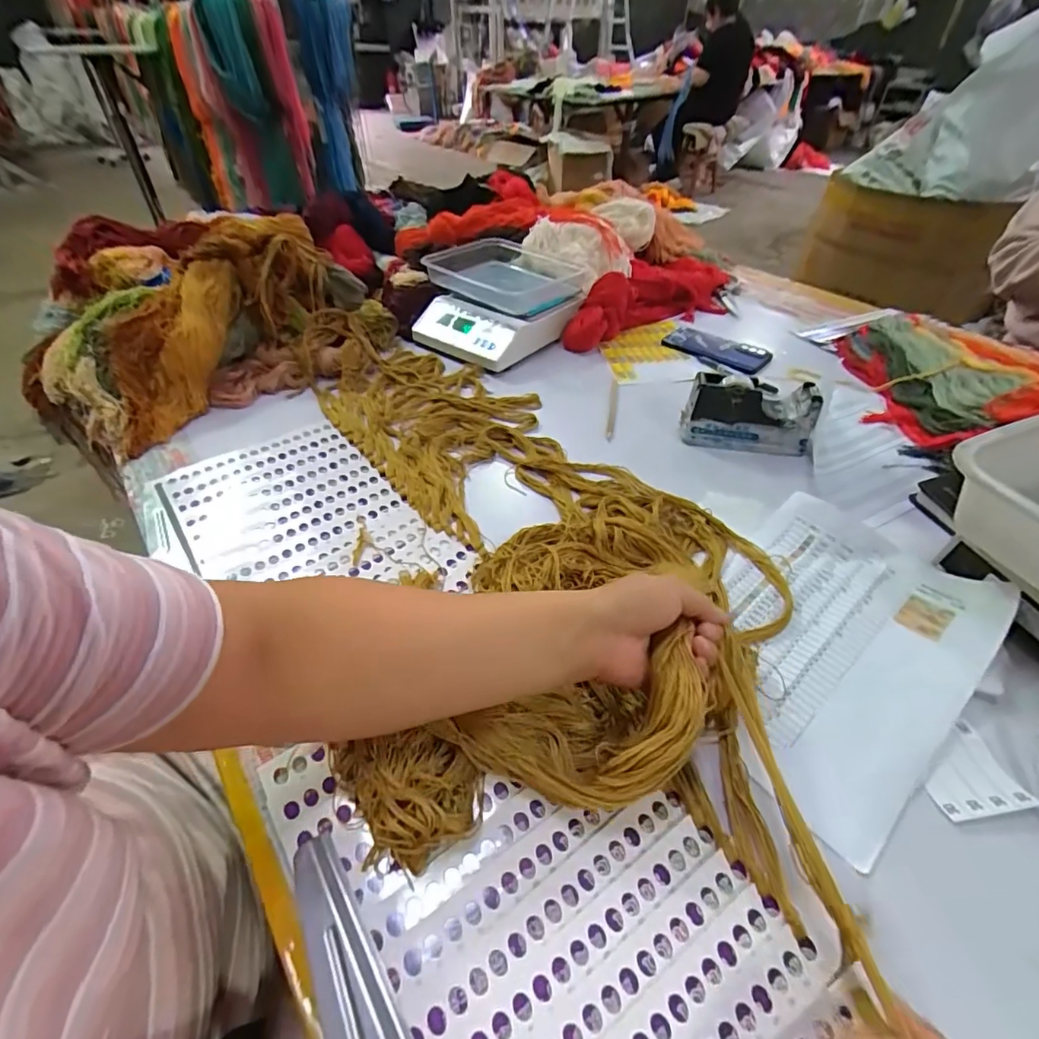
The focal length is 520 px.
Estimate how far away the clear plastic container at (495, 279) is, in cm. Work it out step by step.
Edges: (435, 252), (566, 303)
Real size ~ 23.9 cm
Size in pixels = sqrt((566 - 435)**2 + (303 - 252)**2) = 141 px
Distance from the camera = focal length * real size / size in pixels = 520 * 23.9 / 141 = 88.1 cm
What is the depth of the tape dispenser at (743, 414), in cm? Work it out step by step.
Edges: (684, 406), (817, 421)
Real size ~ 16.8 cm
Size in pixels = sqrt((817 - 684)**2 + (421 - 406)**2) = 134 px
Distance from the camera = focal length * real size / size in pixels = 520 * 16.8 / 134 = 65.2 cm
